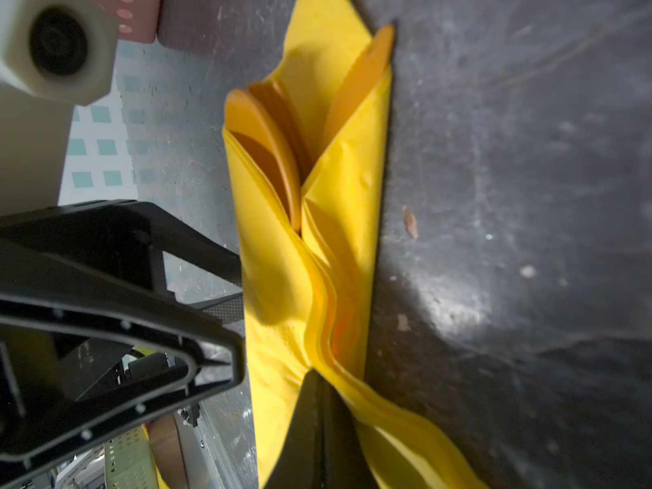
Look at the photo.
The utensils at (x=269, y=139) sit 7.9 cm from the camera.
By my estimate, pixel (x=105, y=285) is 7.7 cm from the camera.
The camera is separated from pixel (x=381, y=141) by 6.4 cm.
From the viewpoint of this photo, pixel (x=376, y=200) is 6.8 cm away.
The camera depth at pixel (x=352, y=238) is 7.3 cm.
Pixel (x=136, y=312) lies at a distance from pixel (x=376, y=200) of about 7.1 cm.
From where the picture was taken, pixel (x=336, y=424) is about 7.1 cm away.
